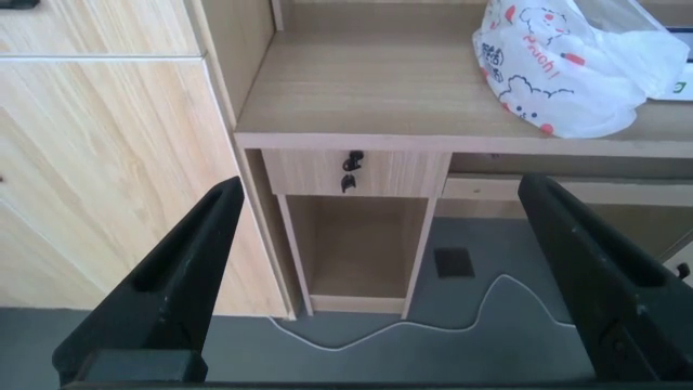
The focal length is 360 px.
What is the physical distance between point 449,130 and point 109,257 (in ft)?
2.472

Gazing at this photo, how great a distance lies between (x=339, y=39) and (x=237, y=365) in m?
0.868

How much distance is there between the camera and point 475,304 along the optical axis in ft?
3.530

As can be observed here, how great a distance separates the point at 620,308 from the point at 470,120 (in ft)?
1.606

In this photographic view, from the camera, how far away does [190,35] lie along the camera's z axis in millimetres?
410

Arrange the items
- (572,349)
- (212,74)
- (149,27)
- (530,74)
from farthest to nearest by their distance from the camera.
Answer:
(572,349)
(530,74)
(212,74)
(149,27)

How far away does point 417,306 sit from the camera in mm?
1075

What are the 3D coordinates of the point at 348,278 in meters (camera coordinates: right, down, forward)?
(0.005, 0.213, 1.004)

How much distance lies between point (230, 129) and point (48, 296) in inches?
33.18

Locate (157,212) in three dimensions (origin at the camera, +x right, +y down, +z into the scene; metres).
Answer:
(-0.347, 0.018, 0.656)

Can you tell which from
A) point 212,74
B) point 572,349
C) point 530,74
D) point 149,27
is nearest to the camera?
point 149,27

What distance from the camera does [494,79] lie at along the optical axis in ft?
1.823

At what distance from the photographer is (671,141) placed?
19.93 inches

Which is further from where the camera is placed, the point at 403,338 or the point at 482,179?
the point at 403,338

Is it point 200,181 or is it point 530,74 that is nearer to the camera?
point 530,74

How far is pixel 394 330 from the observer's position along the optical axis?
103.3 centimetres

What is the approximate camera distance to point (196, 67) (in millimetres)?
440

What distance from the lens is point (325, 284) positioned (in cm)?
99.5

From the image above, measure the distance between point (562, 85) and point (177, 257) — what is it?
533 mm

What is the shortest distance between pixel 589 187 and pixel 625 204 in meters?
0.092

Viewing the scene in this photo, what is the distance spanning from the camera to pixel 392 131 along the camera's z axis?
515mm

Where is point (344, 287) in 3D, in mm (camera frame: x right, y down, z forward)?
(-5, 234, 991)

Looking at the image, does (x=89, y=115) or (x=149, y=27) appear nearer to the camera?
(x=149, y=27)
